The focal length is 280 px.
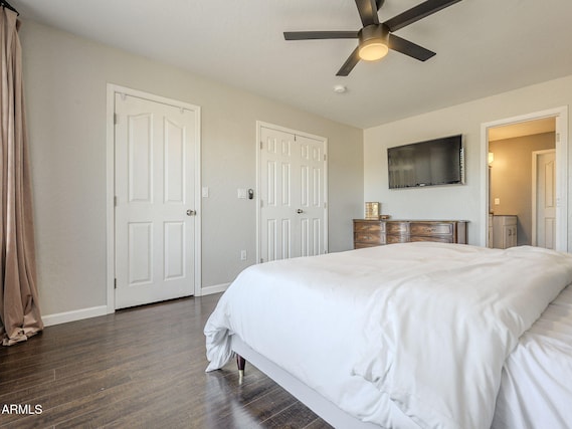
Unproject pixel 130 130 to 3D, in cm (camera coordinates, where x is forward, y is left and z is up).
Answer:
(282, 154, 83)

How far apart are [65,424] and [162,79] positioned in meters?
2.94

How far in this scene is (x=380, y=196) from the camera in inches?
196

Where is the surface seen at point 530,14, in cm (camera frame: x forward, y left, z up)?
(215, -190, 155)

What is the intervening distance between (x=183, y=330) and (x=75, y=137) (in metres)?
1.92

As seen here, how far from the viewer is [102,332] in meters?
2.25

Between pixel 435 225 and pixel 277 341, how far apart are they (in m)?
3.45

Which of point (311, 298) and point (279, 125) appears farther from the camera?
point (279, 125)

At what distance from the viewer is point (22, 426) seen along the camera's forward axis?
1250mm

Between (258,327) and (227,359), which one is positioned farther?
(227,359)

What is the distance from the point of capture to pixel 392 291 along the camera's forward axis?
3.17 feet

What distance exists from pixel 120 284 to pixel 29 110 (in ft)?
5.41

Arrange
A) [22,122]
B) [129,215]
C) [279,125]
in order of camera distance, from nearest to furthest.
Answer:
[22,122] → [129,215] → [279,125]

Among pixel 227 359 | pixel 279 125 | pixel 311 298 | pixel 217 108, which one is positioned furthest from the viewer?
pixel 279 125

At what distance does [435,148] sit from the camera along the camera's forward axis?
13.6 feet

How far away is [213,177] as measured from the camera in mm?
3366

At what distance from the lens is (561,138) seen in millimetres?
3203

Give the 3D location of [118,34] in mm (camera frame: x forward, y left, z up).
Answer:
(2511, 1474, 1580)

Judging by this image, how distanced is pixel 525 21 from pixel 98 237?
4074 mm

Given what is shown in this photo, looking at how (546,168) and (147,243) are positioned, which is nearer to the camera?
(147,243)

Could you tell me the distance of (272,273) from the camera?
4.66 ft

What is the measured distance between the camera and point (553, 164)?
5006 mm

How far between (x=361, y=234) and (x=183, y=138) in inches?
124
